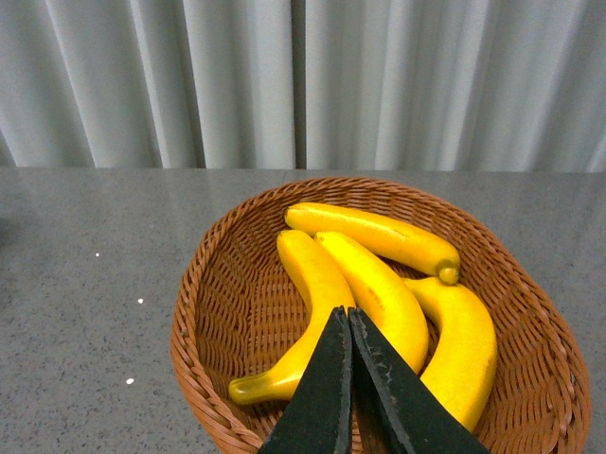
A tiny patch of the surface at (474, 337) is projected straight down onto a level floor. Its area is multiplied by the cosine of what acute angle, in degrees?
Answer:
2
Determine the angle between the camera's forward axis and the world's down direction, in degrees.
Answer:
59
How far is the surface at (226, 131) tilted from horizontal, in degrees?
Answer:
88
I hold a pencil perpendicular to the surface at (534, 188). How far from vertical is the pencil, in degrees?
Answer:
0
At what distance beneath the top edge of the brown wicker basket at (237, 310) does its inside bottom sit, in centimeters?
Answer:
5.9
